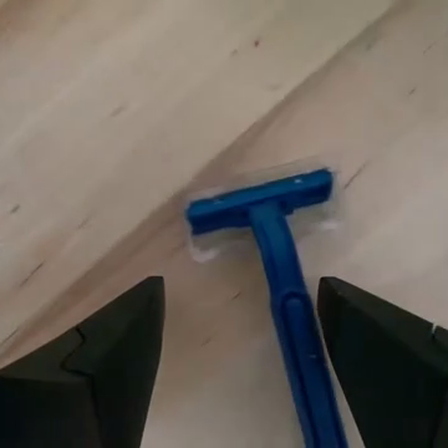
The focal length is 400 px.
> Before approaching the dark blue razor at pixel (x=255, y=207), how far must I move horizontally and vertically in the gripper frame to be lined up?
right by 3mm / up by 24mm
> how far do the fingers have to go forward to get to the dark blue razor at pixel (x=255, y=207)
roughly 7mm
